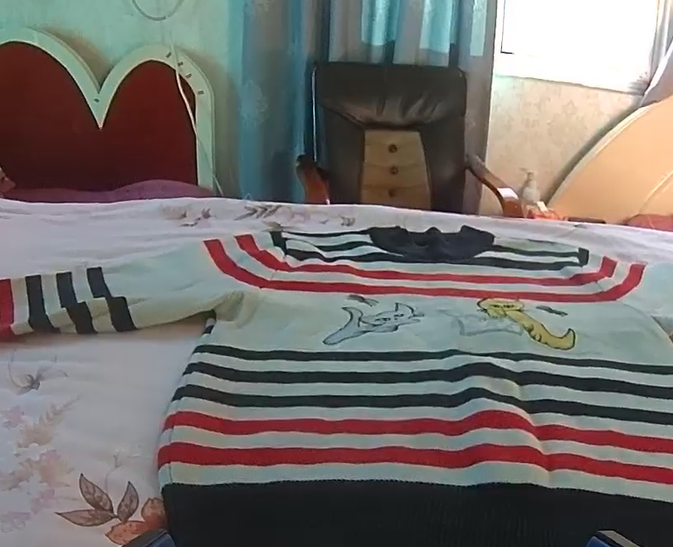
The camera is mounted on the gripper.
Let me know the depth of the sweater at <450, 411>. Measure in feet. Digits only. 1.4
in the picture how much farther away point <313, 17> is than point <184, 311>
Measure in feet. Digits only. 3.9
Say which is more distant from the camera: point <414, 216> or point <384, 148>. point <384, 148>
